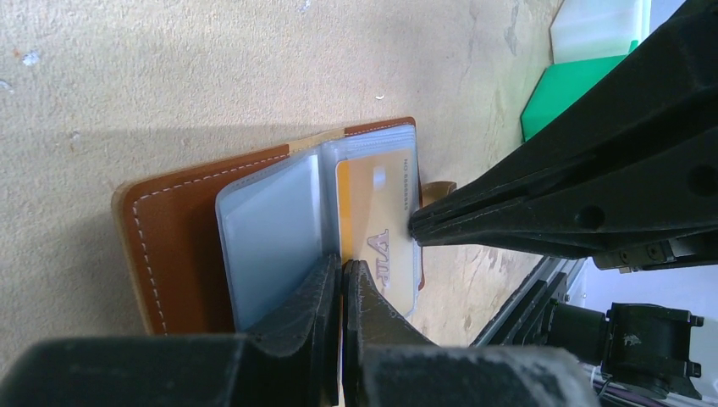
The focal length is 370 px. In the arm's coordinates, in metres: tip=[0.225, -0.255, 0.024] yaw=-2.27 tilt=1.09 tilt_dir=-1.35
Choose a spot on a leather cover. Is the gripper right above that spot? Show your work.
Leather cover: at (162, 205)
Spot straight below the gripper: (314, 259)
Gap right in the picture ≈ -0.067 m
Gap up in the picture ≈ 0.027 m
Picture right, in the arm's axes = (cos(yaw), sin(yaw)) = (cos(-2.27), sin(-2.27)) = (-0.644, -0.765)
Picture up, in the arm's axes = (-sin(yaw), cos(yaw)) = (0.765, -0.644)
Move = gap right × picture right + gap up × picture up = -0.067 × (-0.644, -0.765) + 0.027 × (0.765, -0.644) = (0.064, 0.034) m
New position = tip + move = (0.225, -0.255) + (0.064, 0.034) = (0.289, -0.221) m
Distance to move = √(0.064² + 0.034²) = 0.072 m
Lined up (within 0.02 m)? 0.072 ≥ 0.02, so no
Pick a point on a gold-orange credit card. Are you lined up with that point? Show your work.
Gold-orange credit card: at (378, 198)
Spot straight below the gripper: (314, 259)
Gap right in the picture ≈ 0.017 m
Gap up in the picture ≈ 0.027 m
Picture right, in the arm's axes = (cos(yaw), sin(yaw)) = (cos(-2.27), sin(-2.27)) = (-0.644, -0.765)
Picture up, in the arm's axes = (-sin(yaw), cos(yaw)) = (0.765, -0.644)
Move = gap right × picture right + gap up × picture up = 0.017 × (-0.644, -0.765) + 0.027 × (0.765, -0.644) = (0.010, -0.030) m
New position = tip + move = (0.225, -0.255) + (0.010, -0.030) = (0.235, -0.285) m
Distance to move = √(0.010² + (-0.030)²) = 0.032 m
Lined up (within 0.02 m)? 0.032 ≥ 0.02, so no
